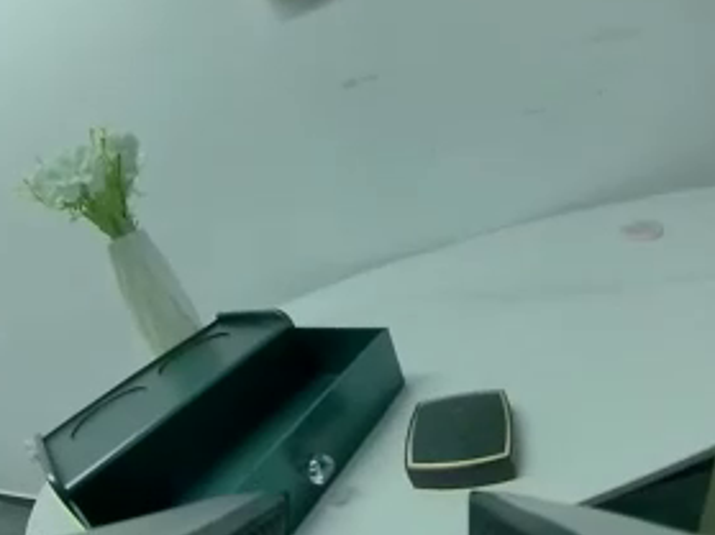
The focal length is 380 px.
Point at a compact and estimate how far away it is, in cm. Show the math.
Location: (460, 439)
Edges: (406, 445), (511, 436)
Apparent size = √((511 − 406)² + (445 − 436)²) = 105 px
True size ≈ 6.3 cm
Depth = focal length × true size ÷ apparent size = 380 × 6.3 ÷ 105 = 22.8 cm
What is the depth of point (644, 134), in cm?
54.6
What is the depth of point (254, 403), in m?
0.335
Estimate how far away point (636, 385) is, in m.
0.223
